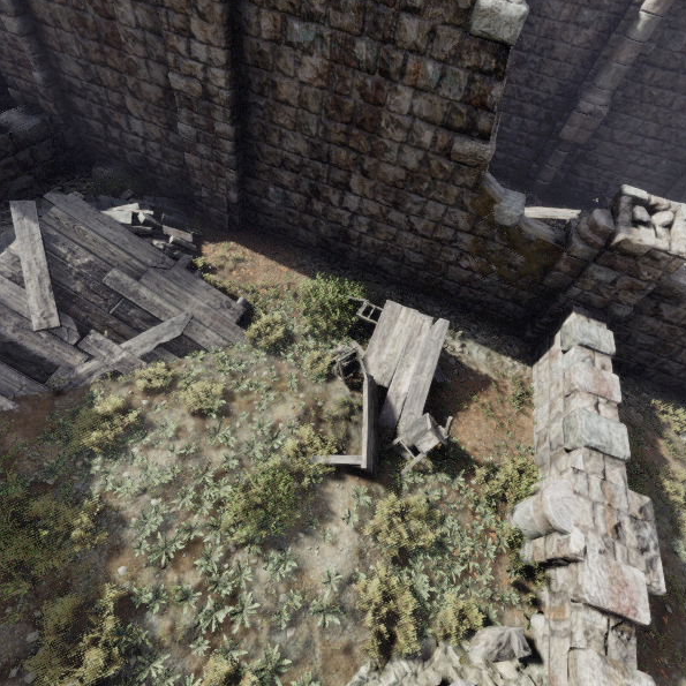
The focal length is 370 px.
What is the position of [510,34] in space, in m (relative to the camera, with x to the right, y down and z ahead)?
(2.53, -4.68, 5.43)

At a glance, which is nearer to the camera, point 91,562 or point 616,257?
point 91,562

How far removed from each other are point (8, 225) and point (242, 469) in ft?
27.0

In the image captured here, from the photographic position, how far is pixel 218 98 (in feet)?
24.3

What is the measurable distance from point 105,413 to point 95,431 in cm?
33

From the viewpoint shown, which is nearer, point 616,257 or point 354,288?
point 616,257

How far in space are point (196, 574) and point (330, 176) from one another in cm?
783

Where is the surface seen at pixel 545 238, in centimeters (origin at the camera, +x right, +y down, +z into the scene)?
(430, -223, 768)

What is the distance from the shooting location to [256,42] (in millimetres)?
6752

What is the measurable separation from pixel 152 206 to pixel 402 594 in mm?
10205

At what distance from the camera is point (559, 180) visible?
14844mm

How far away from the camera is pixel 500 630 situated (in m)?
5.25

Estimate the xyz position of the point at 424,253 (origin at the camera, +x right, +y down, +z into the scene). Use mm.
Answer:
(2019, -2213, 8957)

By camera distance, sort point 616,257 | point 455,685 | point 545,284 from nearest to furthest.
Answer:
point 455,685 < point 616,257 < point 545,284

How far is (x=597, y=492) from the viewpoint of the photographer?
558cm

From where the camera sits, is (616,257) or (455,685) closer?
(455,685)

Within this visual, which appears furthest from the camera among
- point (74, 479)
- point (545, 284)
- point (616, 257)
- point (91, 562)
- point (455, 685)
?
point (545, 284)

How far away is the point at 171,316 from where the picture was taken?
7.37 metres

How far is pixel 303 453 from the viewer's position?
6608 mm

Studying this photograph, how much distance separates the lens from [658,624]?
593 cm

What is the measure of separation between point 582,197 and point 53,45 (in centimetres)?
1807

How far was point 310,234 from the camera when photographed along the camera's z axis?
32.0 feet

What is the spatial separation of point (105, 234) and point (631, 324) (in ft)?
37.8
